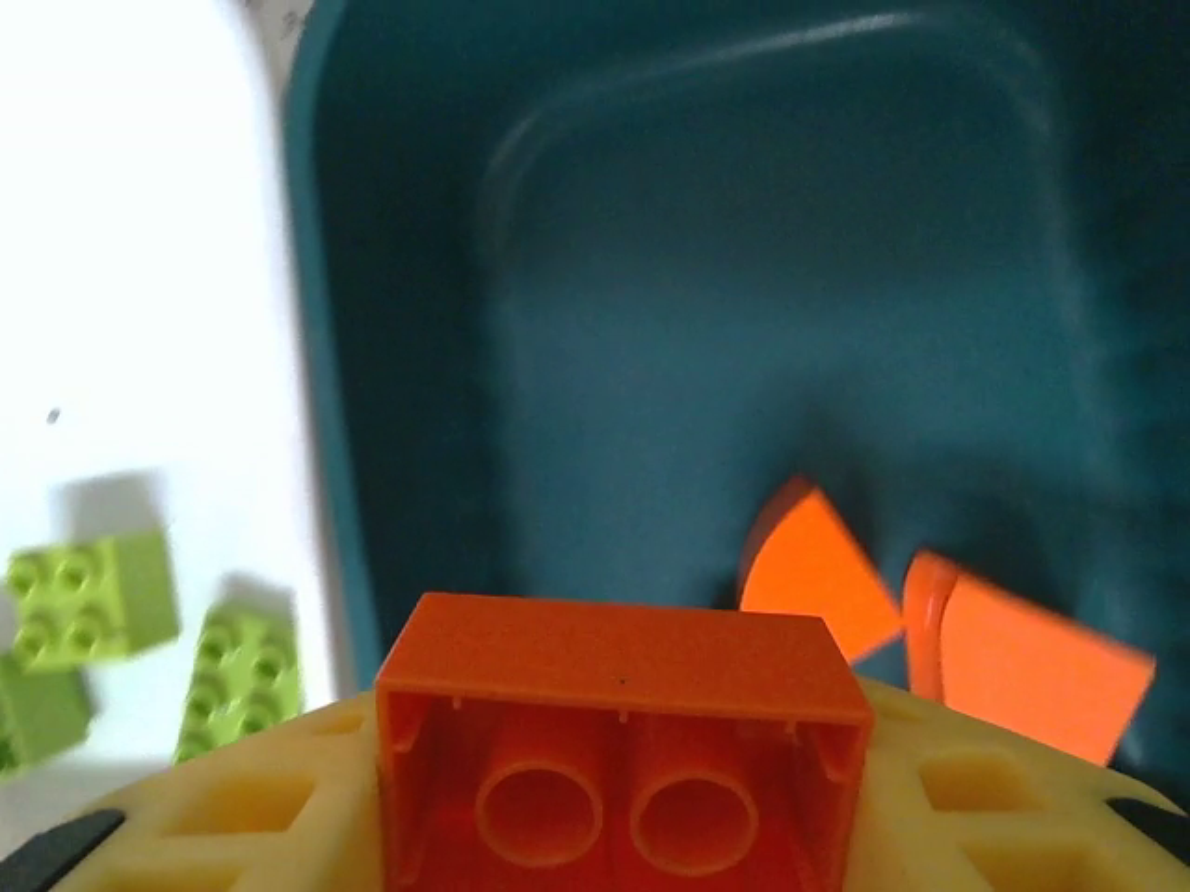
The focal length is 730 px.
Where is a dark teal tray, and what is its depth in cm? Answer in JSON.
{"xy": [646, 259], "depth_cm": 17.6}
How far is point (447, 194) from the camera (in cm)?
16.7
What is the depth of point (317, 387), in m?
0.124
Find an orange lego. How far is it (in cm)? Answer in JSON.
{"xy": [571, 744], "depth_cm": 6.7}
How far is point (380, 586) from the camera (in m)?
0.129
